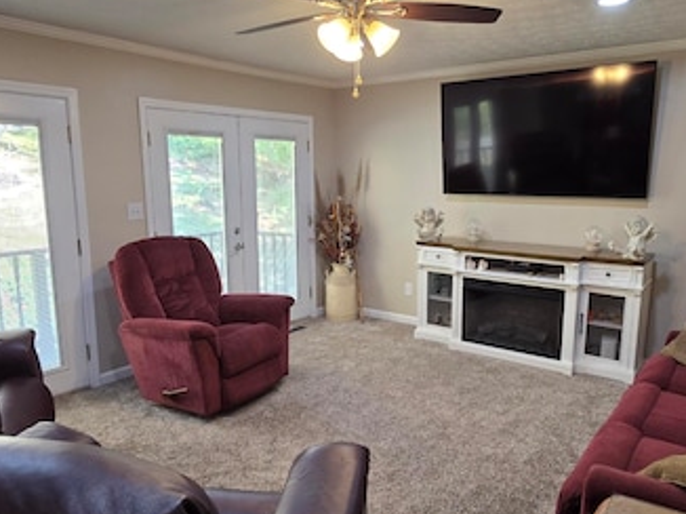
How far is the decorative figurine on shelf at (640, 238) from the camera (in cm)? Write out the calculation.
Edges: (639, 215), (639, 260)
Physical size: about 31.8 cm
Apparent size = 260 - 215 = 45 px
Focal length: about 540 px
Depth = focal length * physical size / apparent size = 540 * 31.8 / 45 = 381.6 cm
